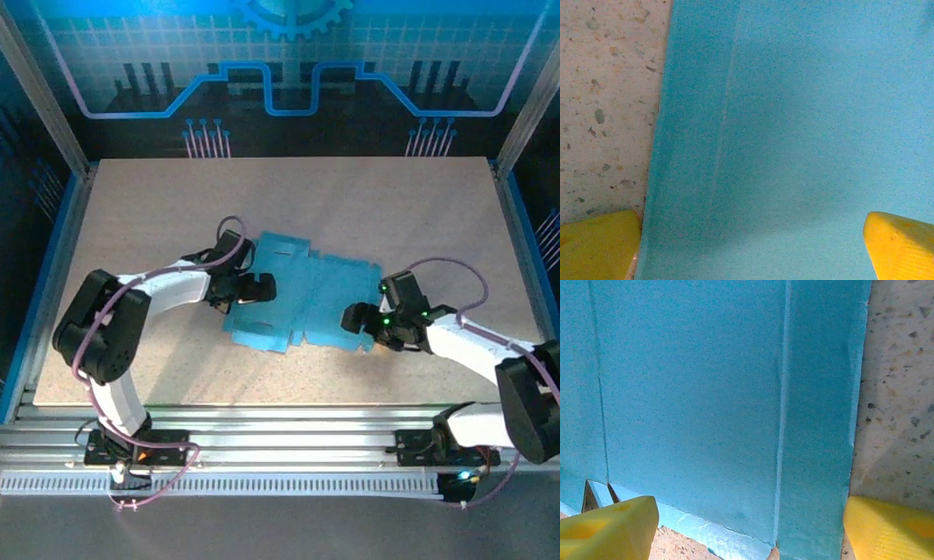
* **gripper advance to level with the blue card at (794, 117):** 3 cm
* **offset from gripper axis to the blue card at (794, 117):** Right 2 cm / up 3 cm
